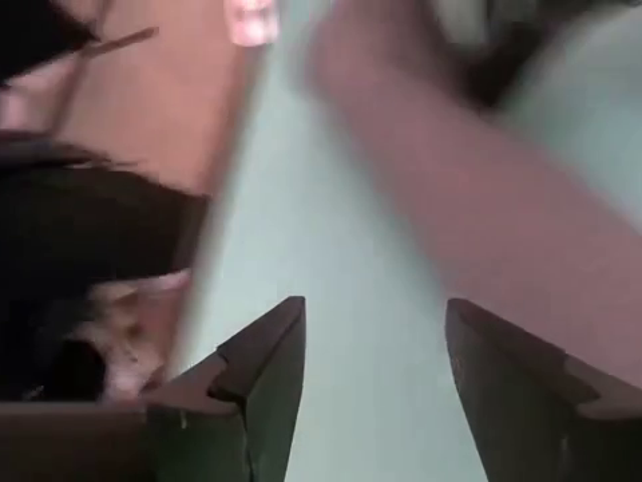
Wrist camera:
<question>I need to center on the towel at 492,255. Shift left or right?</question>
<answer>Right, as far as I can tell.</answer>
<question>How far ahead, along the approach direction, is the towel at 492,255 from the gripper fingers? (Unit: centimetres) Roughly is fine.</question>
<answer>Roughly 11 centimetres.</answer>
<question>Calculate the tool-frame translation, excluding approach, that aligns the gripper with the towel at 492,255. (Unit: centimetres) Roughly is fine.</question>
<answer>Shift 7 centimetres to the right and 3 centimetres down.</answer>
